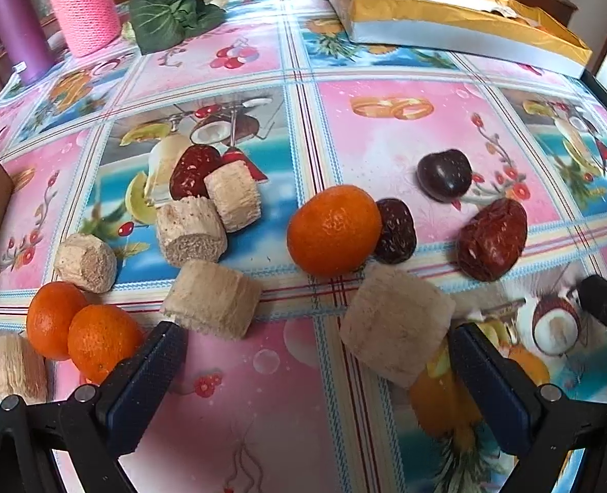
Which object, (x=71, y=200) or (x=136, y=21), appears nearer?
(x=71, y=200)

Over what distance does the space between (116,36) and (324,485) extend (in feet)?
1.563

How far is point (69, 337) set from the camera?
8.8 centimetres

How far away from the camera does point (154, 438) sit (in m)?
0.095

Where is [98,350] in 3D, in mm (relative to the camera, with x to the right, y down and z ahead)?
(-70, 36, 87)

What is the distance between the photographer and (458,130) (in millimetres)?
168

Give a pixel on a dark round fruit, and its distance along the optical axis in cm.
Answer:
(444, 174), 13.0 cm

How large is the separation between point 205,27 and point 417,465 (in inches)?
14.65

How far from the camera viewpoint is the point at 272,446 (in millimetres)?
95

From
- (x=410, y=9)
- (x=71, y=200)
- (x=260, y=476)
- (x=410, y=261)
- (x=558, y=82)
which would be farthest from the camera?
(x=558, y=82)

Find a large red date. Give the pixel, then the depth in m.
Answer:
[492,240], 0.105 m

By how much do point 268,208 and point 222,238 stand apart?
0.108 ft

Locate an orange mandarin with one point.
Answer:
(335, 229)

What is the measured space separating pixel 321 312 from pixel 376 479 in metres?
0.069

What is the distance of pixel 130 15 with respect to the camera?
217 millimetres

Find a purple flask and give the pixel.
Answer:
[14, 23]

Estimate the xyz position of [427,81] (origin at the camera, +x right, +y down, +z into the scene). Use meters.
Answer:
(0.089, -0.119, 0.193)

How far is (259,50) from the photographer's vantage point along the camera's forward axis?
8.72 inches

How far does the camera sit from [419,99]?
18.1 cm

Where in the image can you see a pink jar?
(86, 5)

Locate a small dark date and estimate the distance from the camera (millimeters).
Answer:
[395, 230], 119 millimeters

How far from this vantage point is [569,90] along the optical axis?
0.207m

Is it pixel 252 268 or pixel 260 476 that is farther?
pixel 252 268
